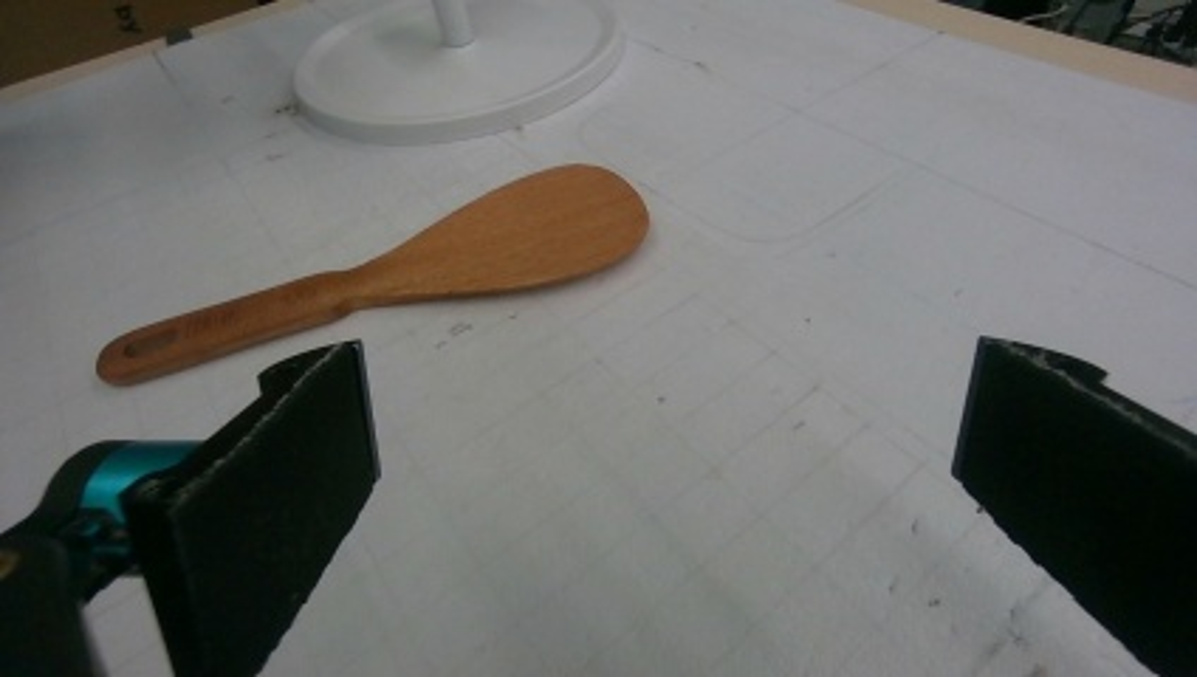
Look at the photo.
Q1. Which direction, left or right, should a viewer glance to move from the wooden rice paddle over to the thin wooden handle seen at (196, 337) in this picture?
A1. left

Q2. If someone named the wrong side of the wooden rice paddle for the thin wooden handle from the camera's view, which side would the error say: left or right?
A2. right

